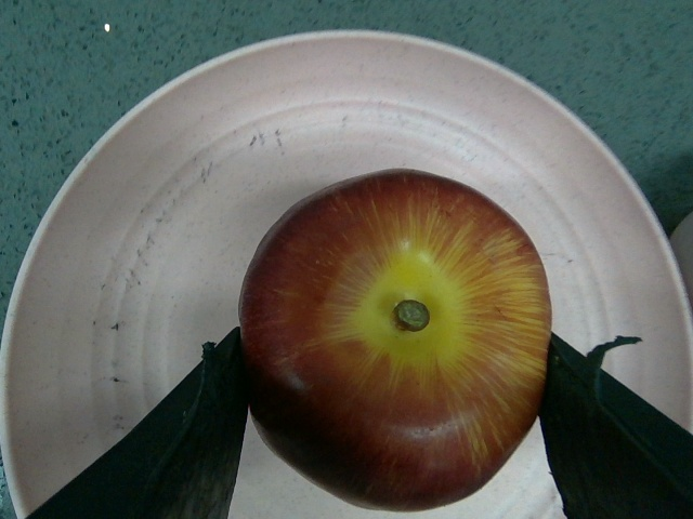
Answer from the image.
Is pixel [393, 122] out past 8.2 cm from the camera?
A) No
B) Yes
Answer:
B)
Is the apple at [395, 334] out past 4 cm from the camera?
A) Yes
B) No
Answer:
A)
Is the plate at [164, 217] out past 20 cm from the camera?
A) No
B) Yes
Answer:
A)
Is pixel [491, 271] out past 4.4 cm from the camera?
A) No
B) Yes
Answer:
B)
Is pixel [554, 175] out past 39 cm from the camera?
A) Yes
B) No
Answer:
B)
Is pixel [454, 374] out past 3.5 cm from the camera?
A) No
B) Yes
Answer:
B)
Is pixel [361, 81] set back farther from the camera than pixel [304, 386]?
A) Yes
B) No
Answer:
A)
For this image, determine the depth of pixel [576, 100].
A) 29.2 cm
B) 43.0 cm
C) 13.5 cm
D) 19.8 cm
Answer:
D)
